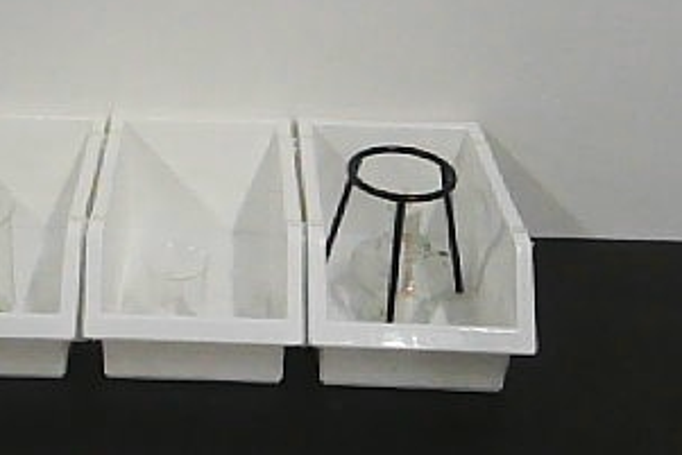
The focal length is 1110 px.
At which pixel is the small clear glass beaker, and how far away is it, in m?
(177, 270), 0.928 m
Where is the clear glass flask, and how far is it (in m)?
(424, 293), 0.888 m
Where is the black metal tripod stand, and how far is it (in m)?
(429, 191), 0.952 m
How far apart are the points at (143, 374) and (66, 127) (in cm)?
24.4
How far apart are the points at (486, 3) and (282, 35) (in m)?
0.166
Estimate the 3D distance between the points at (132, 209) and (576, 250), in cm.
39.9
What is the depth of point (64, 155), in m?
0.963
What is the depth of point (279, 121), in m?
0.950
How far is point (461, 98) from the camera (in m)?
0.938
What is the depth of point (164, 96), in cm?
95.4
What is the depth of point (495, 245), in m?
0.835
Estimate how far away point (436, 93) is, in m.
0.938
